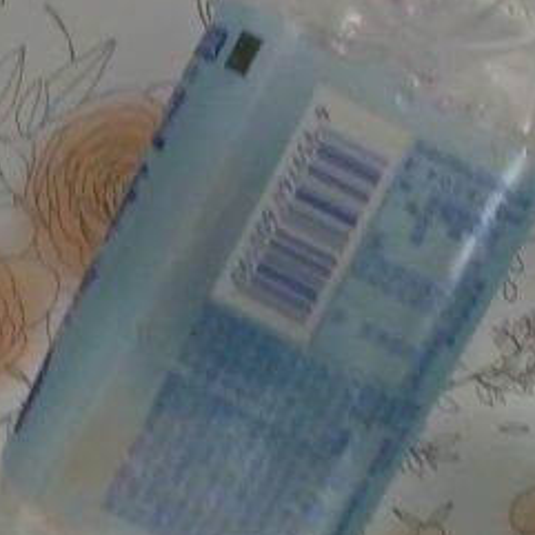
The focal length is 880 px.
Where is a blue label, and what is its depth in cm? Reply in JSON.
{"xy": [318, 234], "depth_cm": 12.0}
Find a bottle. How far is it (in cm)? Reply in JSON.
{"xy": [380, 103], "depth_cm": 11.9}
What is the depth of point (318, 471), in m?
0.121
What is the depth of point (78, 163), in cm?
17.2
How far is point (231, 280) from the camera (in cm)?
12.0
